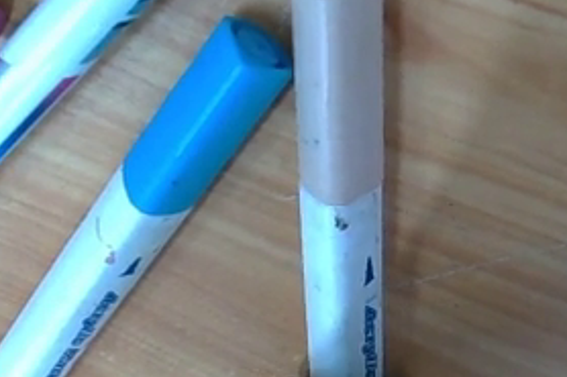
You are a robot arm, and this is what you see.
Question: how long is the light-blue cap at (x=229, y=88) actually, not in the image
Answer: 33 millimetres

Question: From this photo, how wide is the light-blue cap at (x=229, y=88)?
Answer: 13 millimetres

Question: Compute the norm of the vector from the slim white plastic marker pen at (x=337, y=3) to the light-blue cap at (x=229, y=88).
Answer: 19 millimetres

